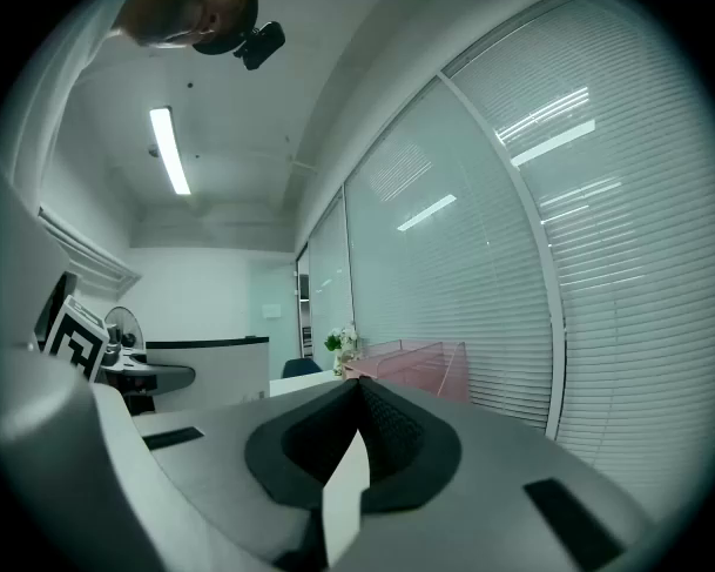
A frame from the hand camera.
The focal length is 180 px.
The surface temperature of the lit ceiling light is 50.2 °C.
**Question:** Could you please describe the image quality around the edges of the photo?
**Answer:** The view has strong fisheye distortion, with the corners fading to black.

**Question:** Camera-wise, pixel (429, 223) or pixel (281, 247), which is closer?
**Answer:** pixel (429, 223)

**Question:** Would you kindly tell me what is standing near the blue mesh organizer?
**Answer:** The mesh organizer is pink, not blue; white flowers stand near it.

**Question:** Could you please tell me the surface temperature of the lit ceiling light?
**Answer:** The surface temperature of the lit ceiling light is 50.2 °C.

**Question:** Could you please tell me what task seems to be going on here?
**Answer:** Possibly handling a thin white item

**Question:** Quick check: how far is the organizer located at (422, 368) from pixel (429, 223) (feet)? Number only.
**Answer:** 2.0

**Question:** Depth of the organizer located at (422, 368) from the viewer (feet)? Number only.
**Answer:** 1.7

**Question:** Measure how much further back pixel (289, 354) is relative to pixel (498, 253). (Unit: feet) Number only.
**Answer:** 7.5

